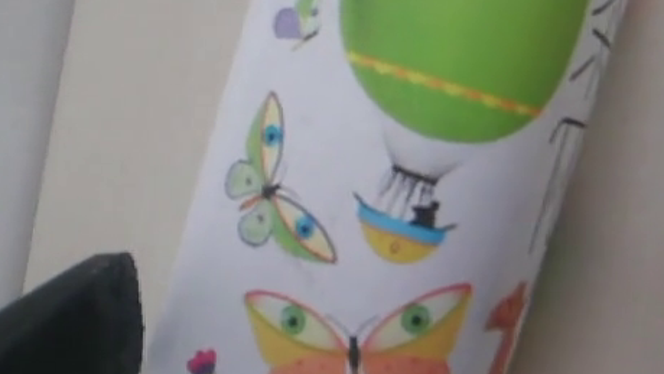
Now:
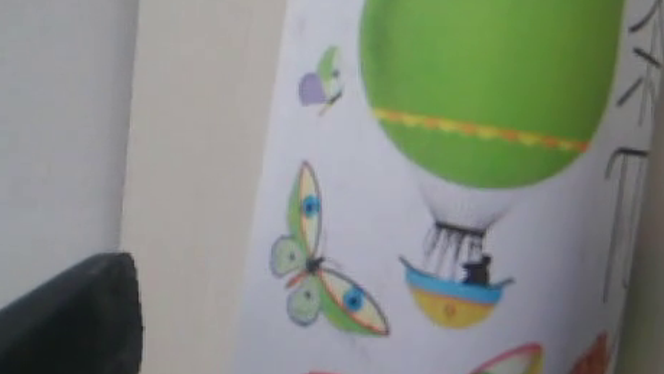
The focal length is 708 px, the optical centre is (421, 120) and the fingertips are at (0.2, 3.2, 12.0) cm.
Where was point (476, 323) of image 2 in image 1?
[417, 261]
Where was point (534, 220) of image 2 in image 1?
[484, 174]
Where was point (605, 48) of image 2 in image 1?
[570, 26]
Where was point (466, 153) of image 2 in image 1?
[431, 106]
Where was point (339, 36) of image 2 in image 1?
out of view
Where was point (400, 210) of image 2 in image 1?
[360, 150]
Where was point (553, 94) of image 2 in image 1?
[518, 62]
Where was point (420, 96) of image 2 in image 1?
[395, 46]
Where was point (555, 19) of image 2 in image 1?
out of view
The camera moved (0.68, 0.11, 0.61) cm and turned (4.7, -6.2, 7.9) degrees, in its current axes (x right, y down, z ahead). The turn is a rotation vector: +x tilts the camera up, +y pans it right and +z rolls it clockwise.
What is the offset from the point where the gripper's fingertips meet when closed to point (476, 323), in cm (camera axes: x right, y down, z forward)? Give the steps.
Same point in image 1: (417, 261)
Lens distortion: small
Without the rotation = (417, 261) rotated by (-4.7, 6.2, -7.9) degrees = (518, 317)
Disparity in x = 518 - 476 = 42 px
Pixels from centre = 518 - 421 = 97 px
Depth = (focal length · move right - pixels from centre · move ahead) / disparity = (708 · 0.68 - 97 · 0.61) / 42 = (481.44 - 59.17) / 42 = 422.27 / 42 = 10.1 cm
Right of the camera = (x - centre x) · depth / focal length = (476 - 421) · 10.1 / 708 = 0.8 cm
Down from the camera = (y - centre y) · depth / focal length = (323 - 120) · 10.1 / 708 = 2.9 cm
Offset = (right, down, depth) - fingertips = (0.8, 2.9, 10.1) - (0.2, 3.2, 12.0) = (0.6, -0.3, -1.9) cm
Between the fingers? maybe
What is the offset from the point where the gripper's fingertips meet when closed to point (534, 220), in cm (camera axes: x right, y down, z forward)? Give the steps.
Same point in image 1: (484, 174)
Lens distortion: small
Without the rotation = (484, 174) rotated by (-4.7, 6.2, -7.9) degrees = (574, 219)
Disparity in x = 574 - 534 = 40 px
Pixels from centre = 574 - 421 = 153 px
Depth = (focal length · move right - pixels from centre · move ahead) / disparity = (708 · 0.68 - 153 · 0.61) / 40 = (481.44 - 93.33) / 40 = 388.11 / 40 = 9.7 cm
Right of the camera = (x - centre x) · depth / focal length = (534 - 421) · 9.7 / 708 = 1.5 cm
Down from the camera = (y - centre y) · depth / focal length = (220 - 120) · 9.7 / 708 = 1.4 cm
Offset = (right, down, depth) - fingertips = (1.5, 1.4, 9.7) - (0.2, 3.2, 12.0) = (1.3, -1.8, -2.3) cm
Between the fingers? no
